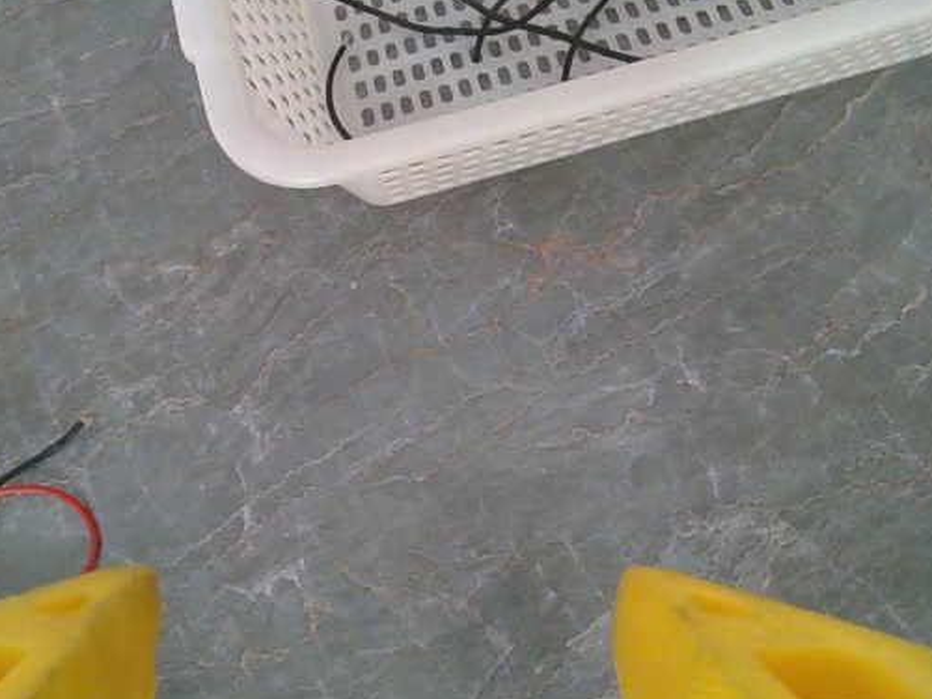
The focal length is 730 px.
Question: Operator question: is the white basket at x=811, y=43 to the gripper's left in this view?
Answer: no

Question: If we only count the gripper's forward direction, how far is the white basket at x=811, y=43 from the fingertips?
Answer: The white basket at x=811, y=43: 6.5 in.

